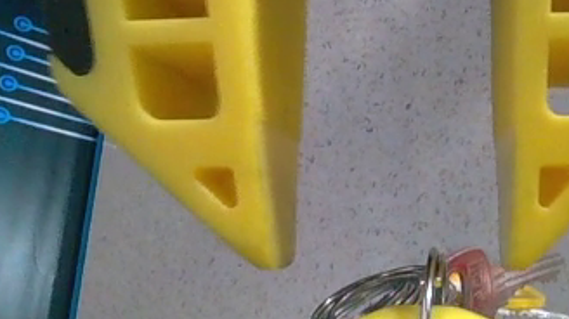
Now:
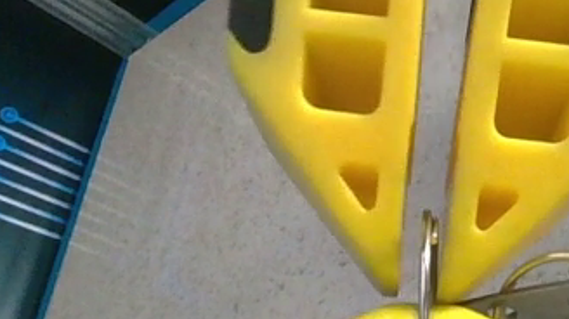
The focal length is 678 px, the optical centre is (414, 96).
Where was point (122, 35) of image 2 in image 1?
out of view
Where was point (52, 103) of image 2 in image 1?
hidden
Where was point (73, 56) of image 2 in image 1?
out of view
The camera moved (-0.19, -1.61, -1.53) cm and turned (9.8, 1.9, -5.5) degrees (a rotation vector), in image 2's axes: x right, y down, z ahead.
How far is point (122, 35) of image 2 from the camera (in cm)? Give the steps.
In image 1: out of view, so can't triangulate
Depth by eye ≈ 85.7 cm
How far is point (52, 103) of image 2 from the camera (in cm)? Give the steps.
In image 1: hidden, so can't triangulate
Depth by eye ≈ 77.1 cm
